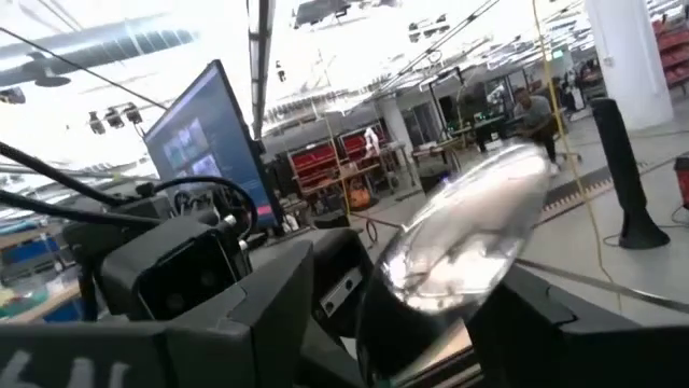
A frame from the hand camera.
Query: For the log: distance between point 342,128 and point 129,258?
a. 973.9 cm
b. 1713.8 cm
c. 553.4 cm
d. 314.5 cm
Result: c
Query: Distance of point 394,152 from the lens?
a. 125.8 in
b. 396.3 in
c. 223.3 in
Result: c
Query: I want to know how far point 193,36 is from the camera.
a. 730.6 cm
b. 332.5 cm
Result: b
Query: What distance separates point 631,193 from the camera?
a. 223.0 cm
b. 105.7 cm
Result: a
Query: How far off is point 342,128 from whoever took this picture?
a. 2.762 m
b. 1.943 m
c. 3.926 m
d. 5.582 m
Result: d
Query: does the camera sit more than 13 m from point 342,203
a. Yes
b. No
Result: b
